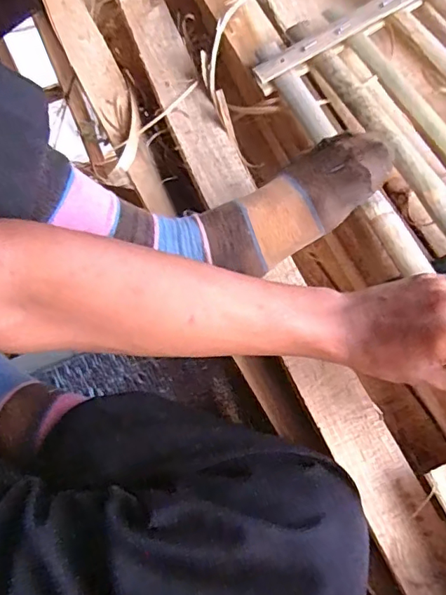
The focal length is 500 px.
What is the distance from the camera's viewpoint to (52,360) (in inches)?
20.87

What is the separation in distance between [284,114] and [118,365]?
0.998ft

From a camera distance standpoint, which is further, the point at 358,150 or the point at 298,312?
the point at 358,150

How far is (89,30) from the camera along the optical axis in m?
0.589

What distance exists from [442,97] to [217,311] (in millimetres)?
322

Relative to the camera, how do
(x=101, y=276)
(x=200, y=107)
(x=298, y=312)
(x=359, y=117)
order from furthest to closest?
(x=200, y=107), (x=359, y=117), (x=298, y=312), (x=101, y=276)

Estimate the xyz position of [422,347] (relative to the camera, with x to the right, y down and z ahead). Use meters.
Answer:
(0.129, 0.033, 0.322)

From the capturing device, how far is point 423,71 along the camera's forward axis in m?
0.499

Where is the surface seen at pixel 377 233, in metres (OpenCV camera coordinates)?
(0.127, -0.052, 0.416)

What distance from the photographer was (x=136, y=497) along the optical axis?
331 millimetres

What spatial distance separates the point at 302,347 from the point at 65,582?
215 millimetres

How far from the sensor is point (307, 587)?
292 mm

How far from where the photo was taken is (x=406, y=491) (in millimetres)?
374

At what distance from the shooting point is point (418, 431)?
1.368 feet

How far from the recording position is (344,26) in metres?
0.478

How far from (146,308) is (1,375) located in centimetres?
27.2

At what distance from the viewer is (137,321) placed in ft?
0.937

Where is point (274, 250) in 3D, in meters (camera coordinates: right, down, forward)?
(0.039, -0.035, 0.389)

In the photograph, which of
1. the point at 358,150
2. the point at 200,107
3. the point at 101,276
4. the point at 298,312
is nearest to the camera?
the point at 101,276

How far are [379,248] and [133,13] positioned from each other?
15.43 inches

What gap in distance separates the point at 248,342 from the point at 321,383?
11.3 cm

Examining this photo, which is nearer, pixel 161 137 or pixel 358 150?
pixel 358 150

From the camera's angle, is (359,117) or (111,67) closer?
(359,117)
